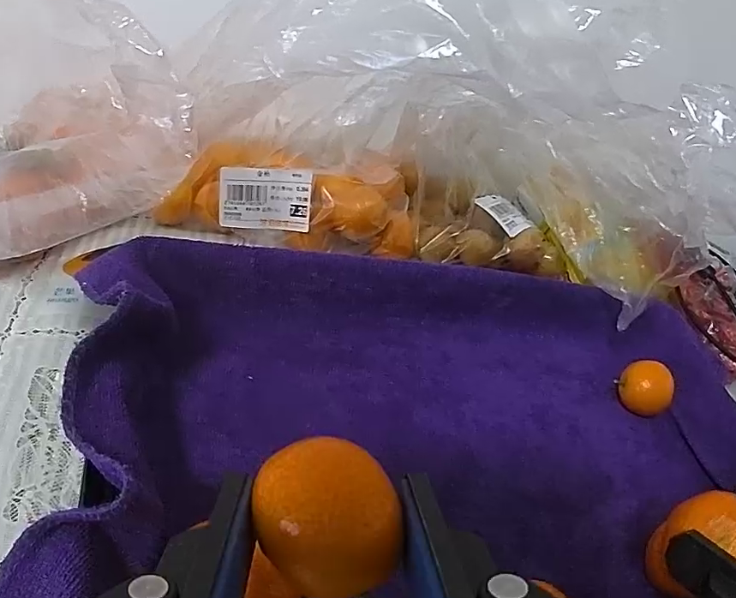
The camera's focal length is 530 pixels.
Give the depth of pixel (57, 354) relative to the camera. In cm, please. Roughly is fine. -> 21 cm
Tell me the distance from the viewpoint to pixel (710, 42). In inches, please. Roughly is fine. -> 15 in
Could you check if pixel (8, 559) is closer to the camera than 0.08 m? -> no
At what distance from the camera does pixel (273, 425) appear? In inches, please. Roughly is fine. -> 8 in
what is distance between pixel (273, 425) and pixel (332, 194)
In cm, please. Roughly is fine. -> 15 cm
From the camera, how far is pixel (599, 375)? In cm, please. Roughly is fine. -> 29 cm
